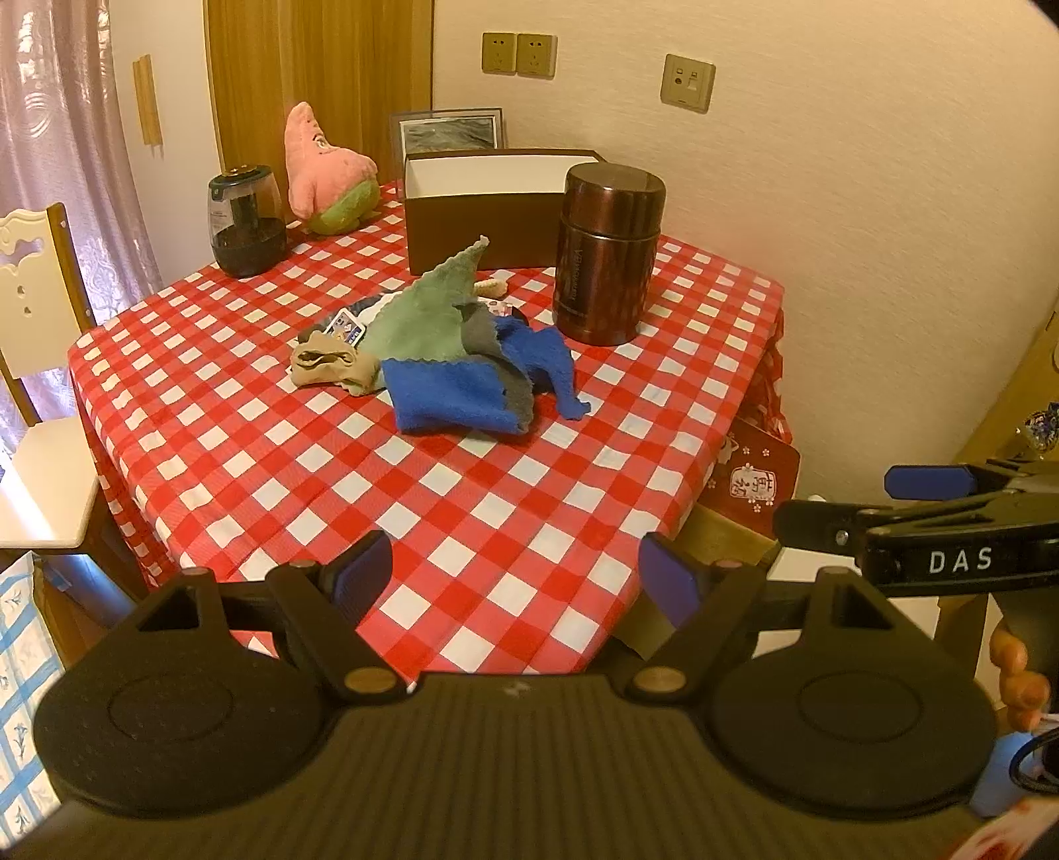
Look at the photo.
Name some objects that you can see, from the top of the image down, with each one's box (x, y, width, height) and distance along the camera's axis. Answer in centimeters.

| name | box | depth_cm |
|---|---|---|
| pink plush toy | [285, 102, 94, 133] | 68.5 |
| picture frame | [391, 107, 115, 72] | 84.0 |
| cardboard box | [404, 150, 199, 125] | 61.0 |
| brown metal thermos | [553, 162, 113, 183] | 47.3 |
| green cloth | [306, 177, 74, 59] | 72.6 |
| green cloth | [358, 236, 130, 125] | 51.2 |
| blue cloth | [381, 316, 209, 118] | 44.6 |
| beige cloth | [291, 331, 89, 65] | 48.1 |
| red paper bag | [699, 418, 101, 120] | 79.6 |

